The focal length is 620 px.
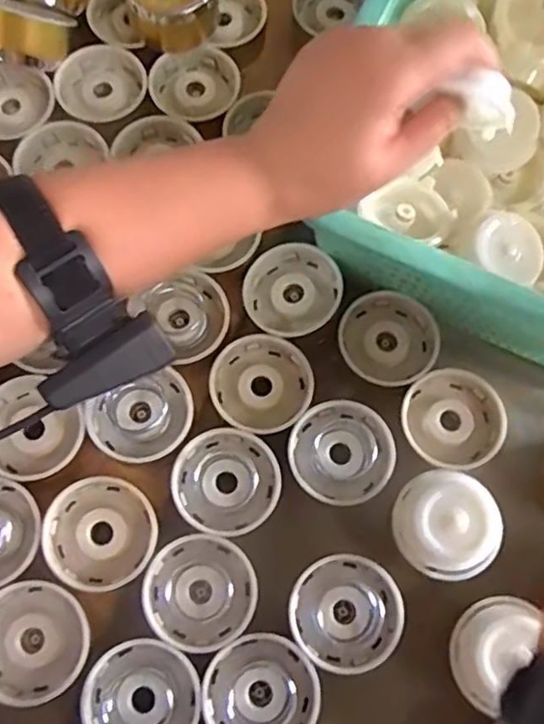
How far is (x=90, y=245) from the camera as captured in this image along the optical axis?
295mm

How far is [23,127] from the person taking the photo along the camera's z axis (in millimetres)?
464

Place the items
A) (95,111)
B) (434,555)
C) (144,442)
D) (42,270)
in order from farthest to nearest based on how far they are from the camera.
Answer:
(95,111) > (144,442) > (434,555) > (42,270)

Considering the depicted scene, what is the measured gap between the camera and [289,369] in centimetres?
43.1

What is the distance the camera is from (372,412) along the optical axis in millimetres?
413

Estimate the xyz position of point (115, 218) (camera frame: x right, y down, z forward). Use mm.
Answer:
(-73, -67, 296)

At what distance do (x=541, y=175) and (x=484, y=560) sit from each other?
0.257 metres

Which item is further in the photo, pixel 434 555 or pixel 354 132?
pixel 434 555

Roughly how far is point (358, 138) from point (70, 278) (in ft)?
0.494

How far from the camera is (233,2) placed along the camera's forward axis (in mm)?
517

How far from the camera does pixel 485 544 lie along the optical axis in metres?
0.365

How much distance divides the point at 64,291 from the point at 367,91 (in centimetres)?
16.9

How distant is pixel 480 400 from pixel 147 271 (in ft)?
0.794

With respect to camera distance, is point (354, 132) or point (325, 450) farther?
point (325, 450)

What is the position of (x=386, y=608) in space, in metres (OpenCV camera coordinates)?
(0.072, 0.154, 0.381)

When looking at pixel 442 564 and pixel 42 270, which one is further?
pixel 442 564

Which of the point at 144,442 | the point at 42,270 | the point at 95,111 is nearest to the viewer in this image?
the point at 42,270

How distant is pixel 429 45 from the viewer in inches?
11.76

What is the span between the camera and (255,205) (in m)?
0.315

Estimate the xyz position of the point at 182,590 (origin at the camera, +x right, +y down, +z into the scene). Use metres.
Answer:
(-0.055, 0.140, 0.371)

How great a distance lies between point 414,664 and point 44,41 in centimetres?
49.9

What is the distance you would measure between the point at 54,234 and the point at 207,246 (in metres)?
0.075

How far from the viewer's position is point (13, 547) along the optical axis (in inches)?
15.01
